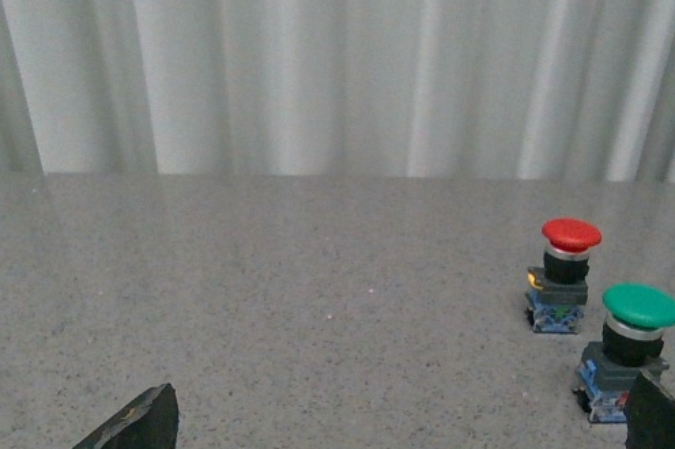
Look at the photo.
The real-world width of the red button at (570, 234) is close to four centimetres.
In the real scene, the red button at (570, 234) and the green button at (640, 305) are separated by eight centimetres, point to point.
